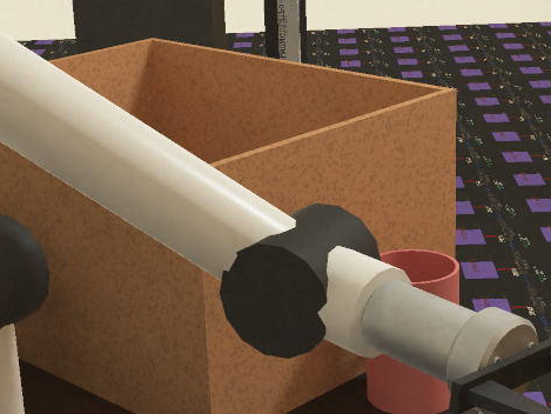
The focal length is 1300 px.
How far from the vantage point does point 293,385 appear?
1033mm

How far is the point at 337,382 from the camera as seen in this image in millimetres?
1073

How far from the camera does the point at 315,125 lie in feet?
4.04

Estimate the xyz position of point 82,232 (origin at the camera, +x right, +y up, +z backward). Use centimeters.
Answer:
(-15.3, -2.0, -102.9)

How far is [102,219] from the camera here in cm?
100.5

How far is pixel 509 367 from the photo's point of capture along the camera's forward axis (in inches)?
28.86

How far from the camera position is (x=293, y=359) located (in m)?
1.03

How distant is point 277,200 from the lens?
97.7 cm

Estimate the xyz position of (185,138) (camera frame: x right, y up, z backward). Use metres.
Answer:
(-0.096, 0.073, -1.372)

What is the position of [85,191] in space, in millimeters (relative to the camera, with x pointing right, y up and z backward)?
(-122, 10, -830)

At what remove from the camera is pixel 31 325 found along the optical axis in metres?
1.12

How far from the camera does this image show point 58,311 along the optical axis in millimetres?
1086
